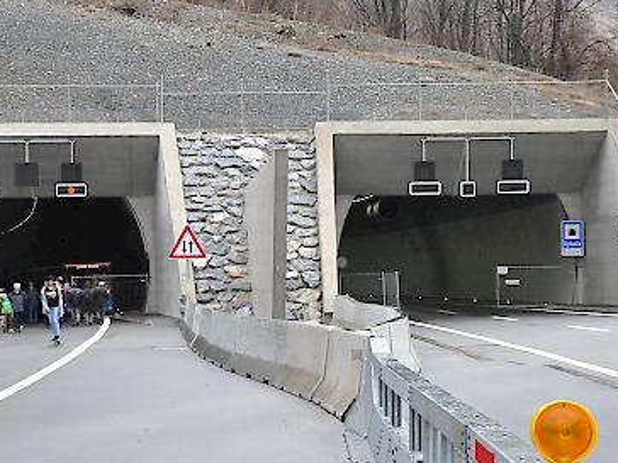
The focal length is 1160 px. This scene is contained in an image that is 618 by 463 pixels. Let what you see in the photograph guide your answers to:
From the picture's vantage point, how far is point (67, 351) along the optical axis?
1034 inches

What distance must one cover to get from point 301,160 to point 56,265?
94.4ft

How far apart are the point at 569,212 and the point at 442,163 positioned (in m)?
5.09

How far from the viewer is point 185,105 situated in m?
44.5

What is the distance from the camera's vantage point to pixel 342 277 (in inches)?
1872

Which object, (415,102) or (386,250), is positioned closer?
(415,102)

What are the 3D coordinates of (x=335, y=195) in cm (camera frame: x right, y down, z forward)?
(96, -131, 4305)

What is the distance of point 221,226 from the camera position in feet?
131

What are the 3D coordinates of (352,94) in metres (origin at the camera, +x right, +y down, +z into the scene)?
(1.76, -5.65, 48.30)

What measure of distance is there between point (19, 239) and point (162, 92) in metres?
20.9

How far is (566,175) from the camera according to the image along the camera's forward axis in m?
42.5

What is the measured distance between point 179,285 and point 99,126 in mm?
6645

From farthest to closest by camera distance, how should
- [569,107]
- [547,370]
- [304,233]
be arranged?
[569,107] > [304,233] > [547,370]

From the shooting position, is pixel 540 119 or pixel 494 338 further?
pixel 540 119

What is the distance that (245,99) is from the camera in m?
44.8

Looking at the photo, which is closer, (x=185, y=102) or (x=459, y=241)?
(x=185, y=102)

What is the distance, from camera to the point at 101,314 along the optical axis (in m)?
45.2

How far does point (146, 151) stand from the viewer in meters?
42.3

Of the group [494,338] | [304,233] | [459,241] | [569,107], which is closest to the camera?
[494,338]

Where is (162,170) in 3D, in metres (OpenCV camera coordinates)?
(-5.18, -2.16, 40.82)

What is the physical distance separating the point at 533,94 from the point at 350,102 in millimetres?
7179

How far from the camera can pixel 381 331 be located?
16110 mm

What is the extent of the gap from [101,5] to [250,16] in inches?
375
